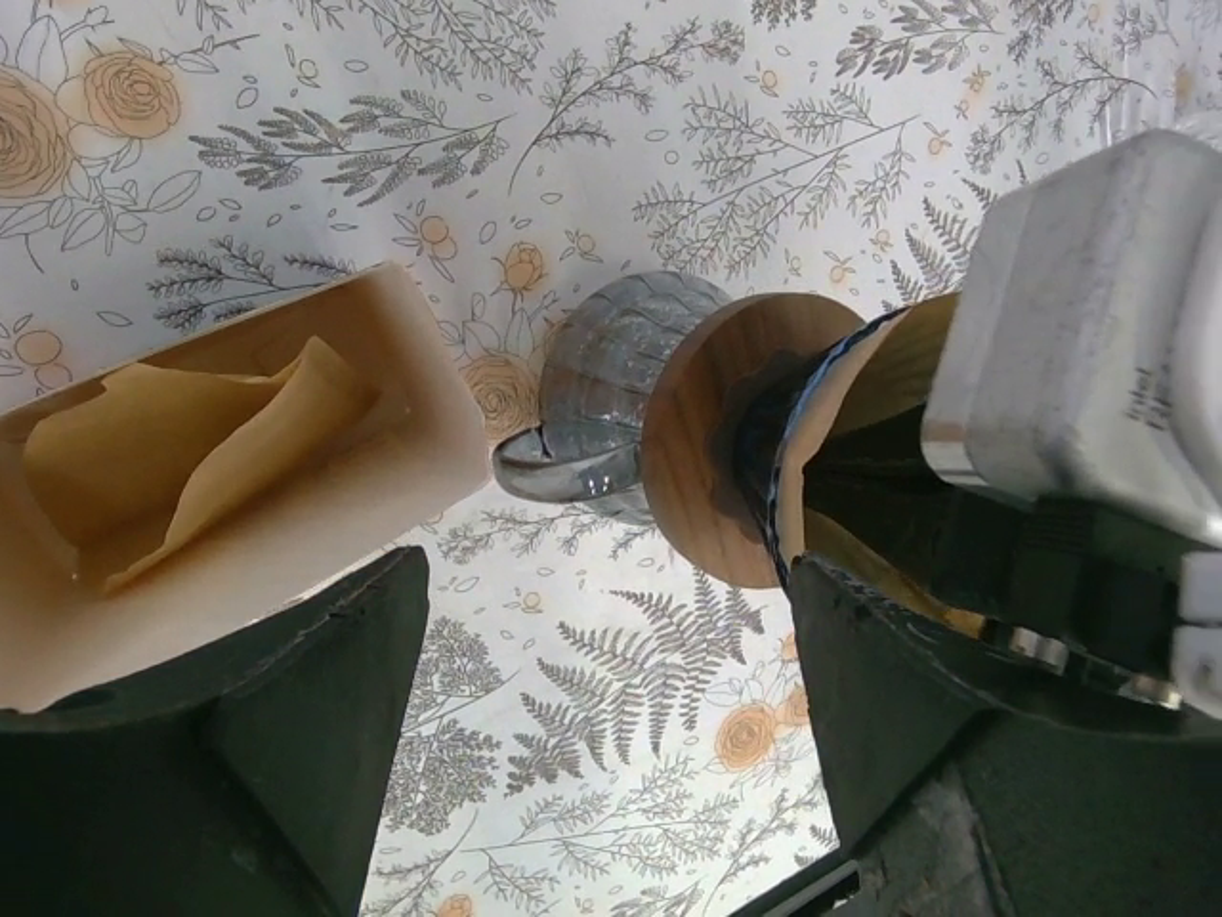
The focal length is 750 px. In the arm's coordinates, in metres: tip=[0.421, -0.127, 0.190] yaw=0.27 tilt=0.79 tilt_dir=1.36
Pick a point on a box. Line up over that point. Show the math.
Box: at (401, 488)
Spot straight below the gripper: (425, 440)
Gap right in the picture ≈ -0.028 m
Gap up in the picture ≈ 0.005 m, after correcting for the viewing angle (in raw pixels, the point is below the landing spot)
Picture right, in the arm's axes = (cos(yaw), sin(yaw)) = (cos(0.27), sin(0.27)) = (0.964, 0.267)
Picture up, in the arm's axes = (-sin(yaw), cos(yaw)) = (-0.267, 0.964)
Move = gap right × picture right + gap up × picture up = -0.028 × (0.964, 0.267) + 0.005 × (-0.267, 0.964) = (-0.028, -0.003) m
Target = tip + move = (0.421, -0.127) + (-0.028, -0.003) = (0.393, -0.130) m
Length of the move = √((-0.028)² + (-0.003)²) = 0.028 m
Lined up before the move (within 0.02 m)? 0.028 ≥ 0.02, so no
